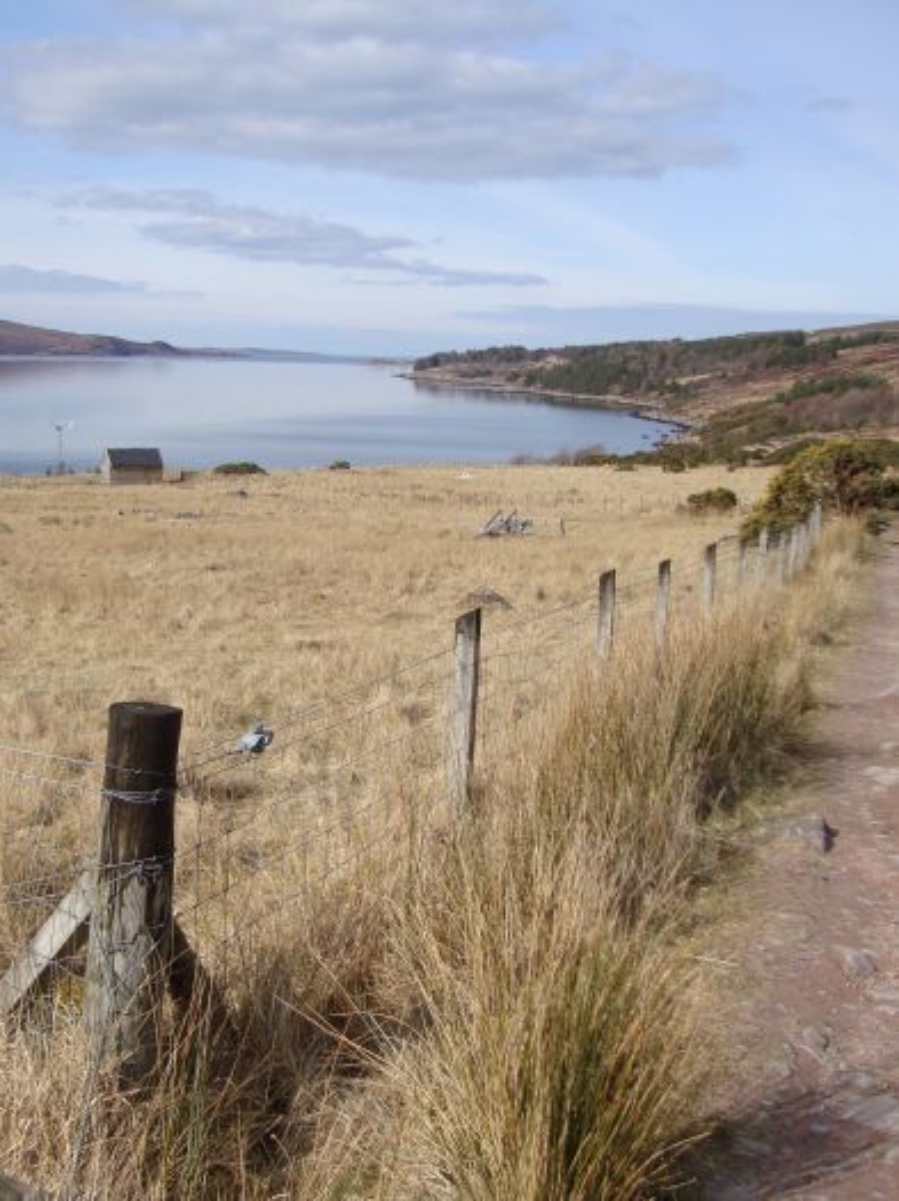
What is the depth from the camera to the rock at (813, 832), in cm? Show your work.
Edges: (780, 826), (836, 846)
Real span across the view ≈ 30.5 cm
Apparent span = √((836 - 780)² + (846 - 826)²) = 59 px
Focal length ≈ 1250 px
Depth = focal length × real span / apparent span = 1250 × 30.5 / 59 = 646.2 cm
